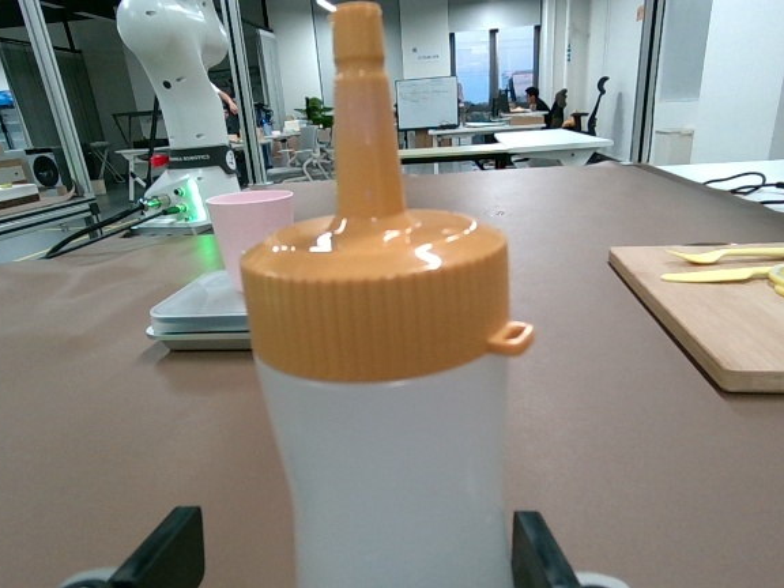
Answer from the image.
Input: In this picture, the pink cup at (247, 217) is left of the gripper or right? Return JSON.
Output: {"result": "left"}
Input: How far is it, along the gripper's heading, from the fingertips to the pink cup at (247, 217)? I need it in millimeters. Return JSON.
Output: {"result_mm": 289}
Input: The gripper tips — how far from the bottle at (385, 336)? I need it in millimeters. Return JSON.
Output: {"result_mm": 92}
